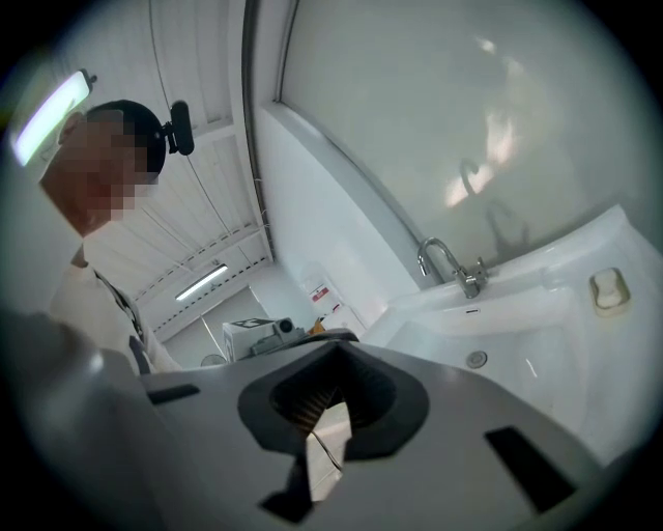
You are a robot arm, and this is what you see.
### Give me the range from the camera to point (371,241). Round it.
79 centimeters

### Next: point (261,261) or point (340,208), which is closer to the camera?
point (340,208)

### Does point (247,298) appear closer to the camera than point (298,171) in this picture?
no

